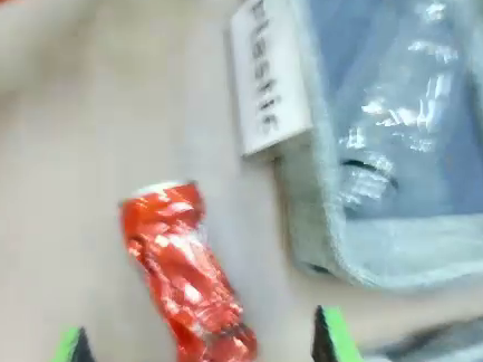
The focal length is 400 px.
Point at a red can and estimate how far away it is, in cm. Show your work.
Pixel: (161, 218)
Opposite edges: (152, 296), (221, 269)
Size in the image = sqrt((221 - 152)^2 + (296 - 269)^2) = 74 px
Real size ≈ 4.3 cm
Distance = focal length * real size / size in the image = 400 * 4.3 / 74 = 23.2 cm
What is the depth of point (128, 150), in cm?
27.6
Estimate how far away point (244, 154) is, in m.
0.28
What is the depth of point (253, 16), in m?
0.25
